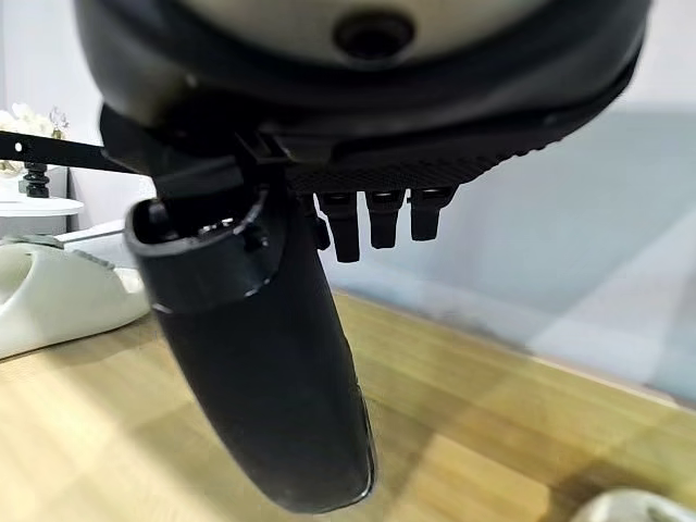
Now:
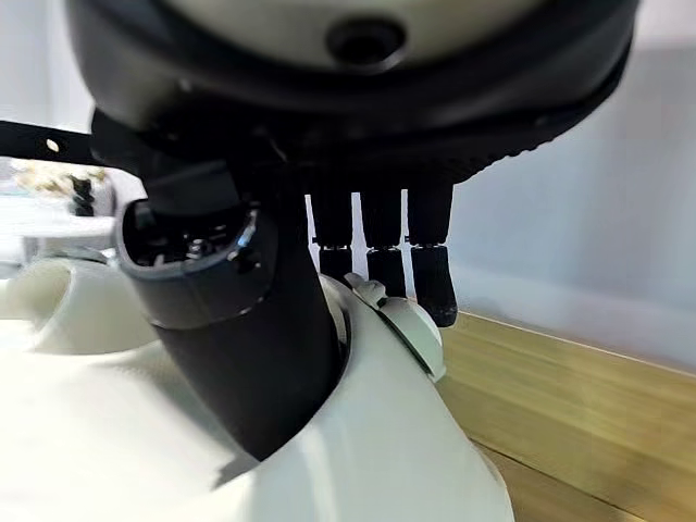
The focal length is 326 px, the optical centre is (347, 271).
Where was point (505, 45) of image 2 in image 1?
on the gripper
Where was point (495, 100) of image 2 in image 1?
on the gripper
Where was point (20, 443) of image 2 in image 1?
out of view
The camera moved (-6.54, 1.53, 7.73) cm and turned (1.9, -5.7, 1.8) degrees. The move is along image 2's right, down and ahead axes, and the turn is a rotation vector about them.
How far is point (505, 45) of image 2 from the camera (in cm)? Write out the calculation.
In image 1: it moves with the camera, so can't triangulate
Depth by eye ≈ 4.3 cm
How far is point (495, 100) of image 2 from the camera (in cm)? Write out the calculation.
In image 1: it moves with the camera, so can't triangulate
Depth by eye ≈ 4.9 cm
